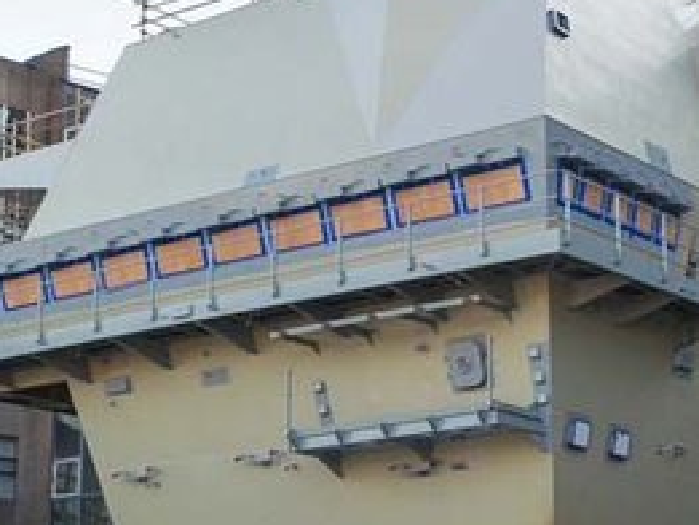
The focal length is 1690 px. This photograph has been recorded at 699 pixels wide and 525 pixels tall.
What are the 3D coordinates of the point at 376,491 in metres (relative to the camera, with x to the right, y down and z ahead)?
(0.34, 2.89, 21.30)

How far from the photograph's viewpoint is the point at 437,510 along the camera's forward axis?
20.8 m

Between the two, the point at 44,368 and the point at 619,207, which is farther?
the point at 44,368

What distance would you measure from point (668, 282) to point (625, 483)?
2577 millimetres

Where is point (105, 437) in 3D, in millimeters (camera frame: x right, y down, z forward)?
(-3458, 2498, 24237)

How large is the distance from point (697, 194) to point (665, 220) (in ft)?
2.95

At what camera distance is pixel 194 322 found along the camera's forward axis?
21.9m

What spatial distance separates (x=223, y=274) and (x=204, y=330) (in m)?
0.77

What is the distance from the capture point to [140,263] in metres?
23.1

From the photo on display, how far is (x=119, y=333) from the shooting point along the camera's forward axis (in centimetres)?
2271

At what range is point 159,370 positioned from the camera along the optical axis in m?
23.5

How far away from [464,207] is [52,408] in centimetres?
904

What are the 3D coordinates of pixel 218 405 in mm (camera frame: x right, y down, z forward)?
(-1758, 1927, 22819)

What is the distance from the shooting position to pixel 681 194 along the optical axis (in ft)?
69.5

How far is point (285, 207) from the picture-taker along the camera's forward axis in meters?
21.6

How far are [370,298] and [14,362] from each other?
6.13 metres

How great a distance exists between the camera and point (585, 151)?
20.0 m

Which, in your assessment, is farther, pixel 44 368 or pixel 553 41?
pixel 44 368

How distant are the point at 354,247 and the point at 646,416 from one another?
4.22 metres

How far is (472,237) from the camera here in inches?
788
